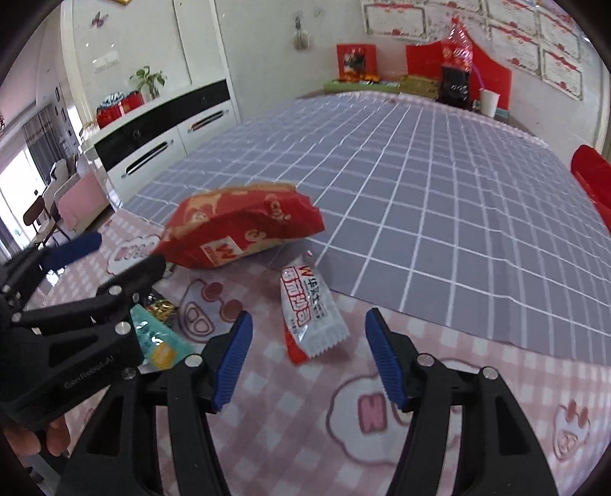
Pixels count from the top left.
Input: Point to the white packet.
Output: (311, 318)
